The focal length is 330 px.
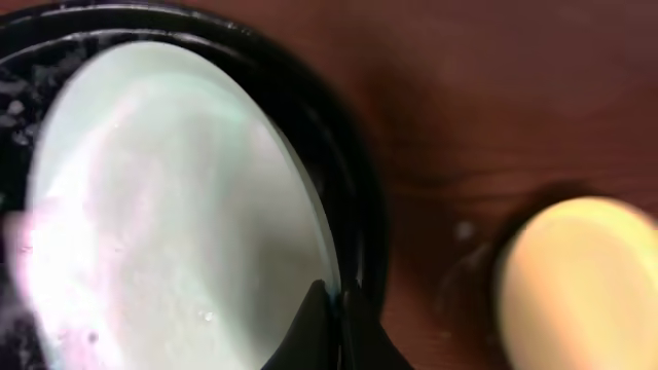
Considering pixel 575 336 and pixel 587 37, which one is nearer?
pixel 575 336

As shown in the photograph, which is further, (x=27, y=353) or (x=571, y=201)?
(x=571, y=201)

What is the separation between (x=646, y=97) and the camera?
0.366 m

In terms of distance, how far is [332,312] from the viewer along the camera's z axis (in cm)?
8.1

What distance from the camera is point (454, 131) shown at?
1.010 feet

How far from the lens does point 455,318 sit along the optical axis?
271mm

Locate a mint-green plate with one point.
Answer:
(176, 206)

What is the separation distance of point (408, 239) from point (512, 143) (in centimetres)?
14.5

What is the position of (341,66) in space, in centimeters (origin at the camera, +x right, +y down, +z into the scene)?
(1.4, -10.5, 29.8)

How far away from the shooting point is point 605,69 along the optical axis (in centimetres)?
36.2

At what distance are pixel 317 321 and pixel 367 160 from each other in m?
0.205

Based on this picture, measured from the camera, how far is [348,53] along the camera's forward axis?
0.302 metres

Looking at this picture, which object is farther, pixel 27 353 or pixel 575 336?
pixel 575 336

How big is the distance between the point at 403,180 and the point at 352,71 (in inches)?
4.24

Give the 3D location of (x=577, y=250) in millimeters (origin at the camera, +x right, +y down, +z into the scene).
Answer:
(228, 60, 299)

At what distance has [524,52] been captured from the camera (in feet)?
1.130

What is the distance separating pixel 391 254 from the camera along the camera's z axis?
0.271m

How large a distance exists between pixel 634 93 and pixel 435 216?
0.288 metres
